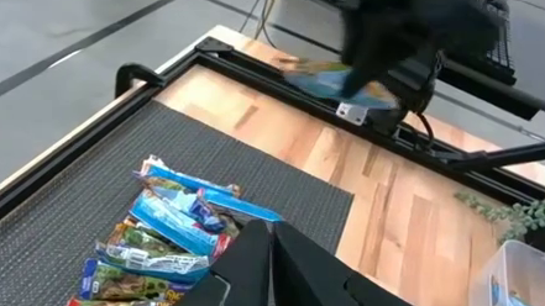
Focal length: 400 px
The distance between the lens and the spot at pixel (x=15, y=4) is 2259 mm.
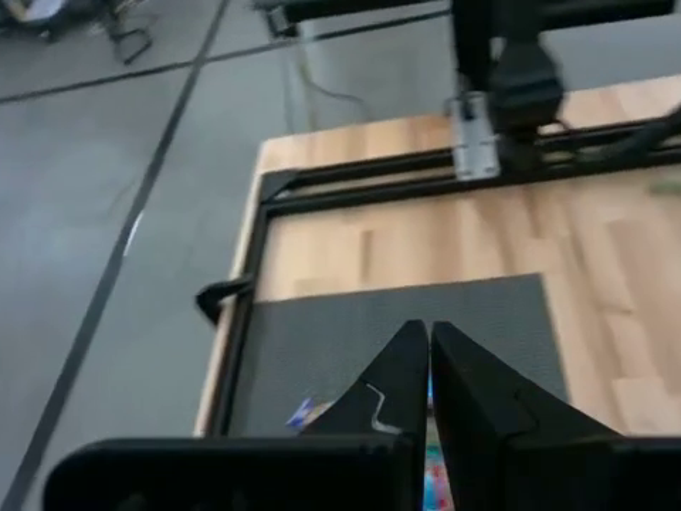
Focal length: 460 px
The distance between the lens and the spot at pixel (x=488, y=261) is 545 mm.
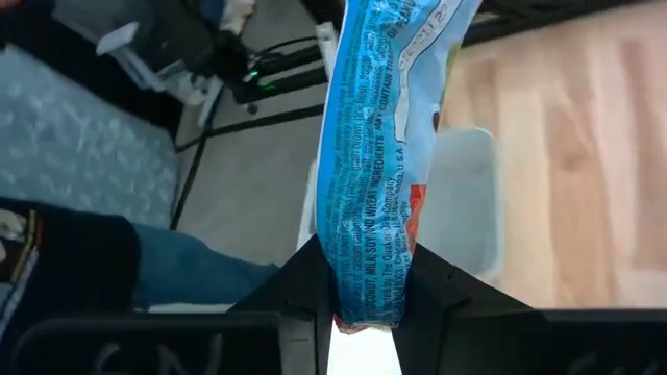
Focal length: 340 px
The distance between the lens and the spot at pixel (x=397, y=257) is 76 mm.
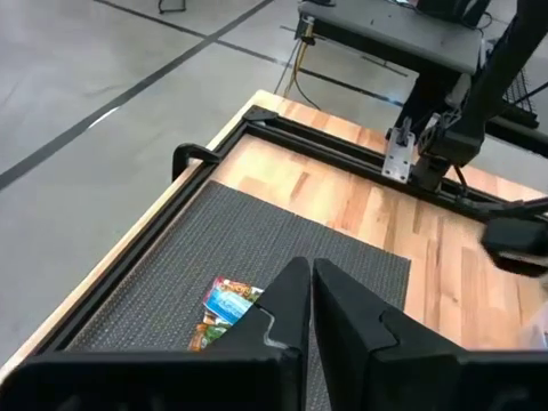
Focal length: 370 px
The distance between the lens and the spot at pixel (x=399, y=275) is 562 mm.
